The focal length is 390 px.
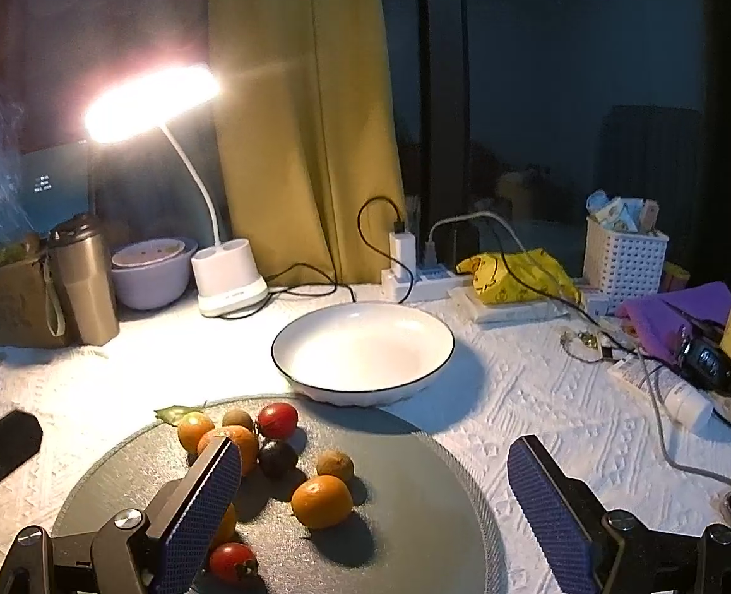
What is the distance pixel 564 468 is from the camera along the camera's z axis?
9.37 inches

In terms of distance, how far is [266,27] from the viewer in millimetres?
386

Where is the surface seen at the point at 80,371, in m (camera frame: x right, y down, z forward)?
(-0.348, 0.081, 0.374)

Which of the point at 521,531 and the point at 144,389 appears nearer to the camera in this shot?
the point at 521,531

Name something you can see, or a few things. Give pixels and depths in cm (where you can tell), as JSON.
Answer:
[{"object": "white bowl", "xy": [363, 387]}, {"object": "desk", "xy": [538, 425], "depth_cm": 28.5}]

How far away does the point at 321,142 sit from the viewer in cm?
49.7

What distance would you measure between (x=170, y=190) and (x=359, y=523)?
1.889 feet

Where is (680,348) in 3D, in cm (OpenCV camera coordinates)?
(31.9, 4.3, 29.6)

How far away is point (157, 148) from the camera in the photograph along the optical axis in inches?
21.07

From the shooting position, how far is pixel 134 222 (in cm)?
58.4

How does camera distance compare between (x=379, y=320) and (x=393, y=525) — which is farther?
(x=379, y=320)

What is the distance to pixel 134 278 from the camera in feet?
1.53

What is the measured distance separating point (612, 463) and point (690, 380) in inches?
6.43

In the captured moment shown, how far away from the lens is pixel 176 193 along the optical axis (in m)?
0.58

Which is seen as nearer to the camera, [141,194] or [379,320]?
[379,320]

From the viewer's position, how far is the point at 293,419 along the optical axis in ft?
0.93

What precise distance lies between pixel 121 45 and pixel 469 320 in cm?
67.6

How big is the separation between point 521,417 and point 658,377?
0.477 feet
